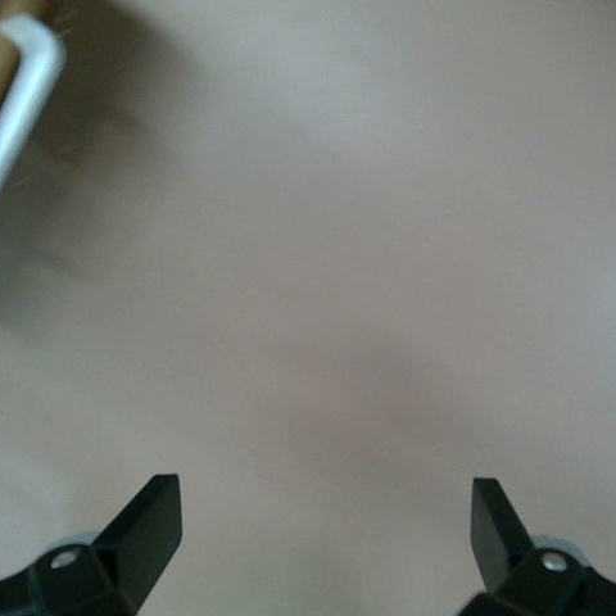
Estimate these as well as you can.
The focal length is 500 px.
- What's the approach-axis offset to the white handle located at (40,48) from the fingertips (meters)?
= 0.20
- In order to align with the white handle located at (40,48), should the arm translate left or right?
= left
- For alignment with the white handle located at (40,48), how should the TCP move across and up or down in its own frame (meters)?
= left: 0.21, up: 0.22
